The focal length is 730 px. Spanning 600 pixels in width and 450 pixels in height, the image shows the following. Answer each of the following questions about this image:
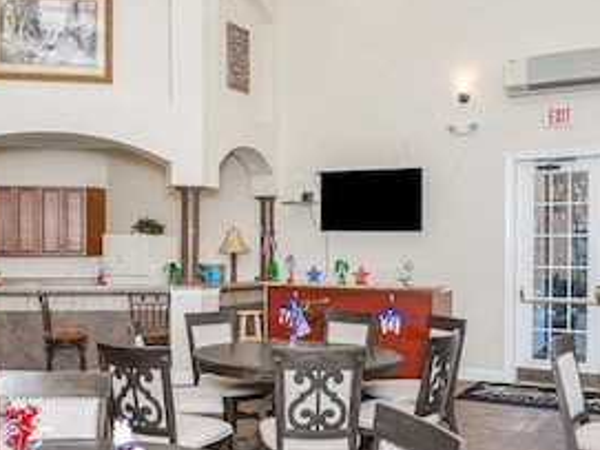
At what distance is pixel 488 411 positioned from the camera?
6270 millimetres

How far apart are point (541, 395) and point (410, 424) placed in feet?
17.6

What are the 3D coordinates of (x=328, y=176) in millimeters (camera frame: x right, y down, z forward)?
(296, -542, 8320)

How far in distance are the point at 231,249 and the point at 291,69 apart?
2.26 m

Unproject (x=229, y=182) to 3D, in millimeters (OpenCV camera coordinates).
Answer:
(-917, -526, 9172)

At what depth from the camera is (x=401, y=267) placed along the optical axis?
26.3ft

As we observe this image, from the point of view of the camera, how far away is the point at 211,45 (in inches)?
301

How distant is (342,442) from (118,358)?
1163 millimetres

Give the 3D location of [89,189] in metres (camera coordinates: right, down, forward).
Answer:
(-2.82, -0.47, 9.48)

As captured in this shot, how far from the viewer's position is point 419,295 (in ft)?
23.6

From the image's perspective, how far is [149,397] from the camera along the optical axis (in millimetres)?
3407

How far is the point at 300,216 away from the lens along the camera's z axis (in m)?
8.65

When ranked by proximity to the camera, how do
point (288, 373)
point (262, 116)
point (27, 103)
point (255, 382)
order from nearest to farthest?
point (288, 373)
point (255, 382)
point (27, 103)
point (262, 116)

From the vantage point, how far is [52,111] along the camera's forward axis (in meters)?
7.12

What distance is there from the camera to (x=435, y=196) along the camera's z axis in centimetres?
791

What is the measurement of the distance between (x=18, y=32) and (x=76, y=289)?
2641 mm

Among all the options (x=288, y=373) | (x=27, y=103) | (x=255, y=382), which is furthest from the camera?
(x=27, y=103)

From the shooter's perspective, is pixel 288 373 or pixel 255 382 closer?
pixel 288 373

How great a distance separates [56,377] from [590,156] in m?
5.98

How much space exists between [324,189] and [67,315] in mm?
3169

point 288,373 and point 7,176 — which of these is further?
point 7,176

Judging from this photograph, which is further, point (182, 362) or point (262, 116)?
point (262, 116)

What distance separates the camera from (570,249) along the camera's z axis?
736 cm
